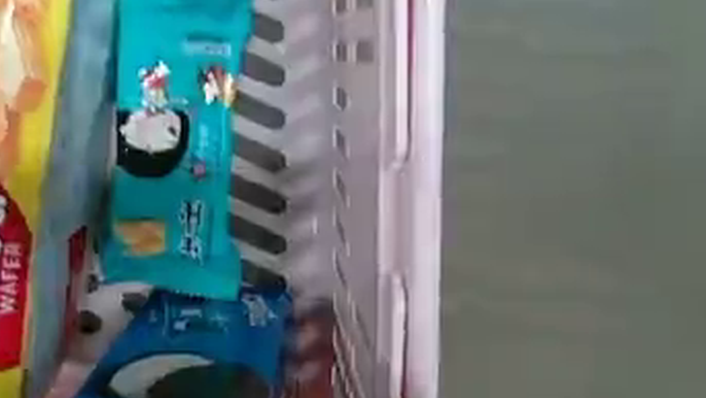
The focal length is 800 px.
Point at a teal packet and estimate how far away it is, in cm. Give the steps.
Position in the image: (184, 29)
Edge pixels: (115, 126), (232, 133)
Size in the image = sqrt((232 - 115)^2 + (133 - 126)^2) = 117 px
True size: about 4.5 cm
Distance from the camera = focal length * true size / size in the image = 800 * 4.5 / 117 = 30.8 cm
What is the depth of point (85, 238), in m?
0.320
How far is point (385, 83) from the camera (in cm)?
19.7
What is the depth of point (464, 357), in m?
0.357
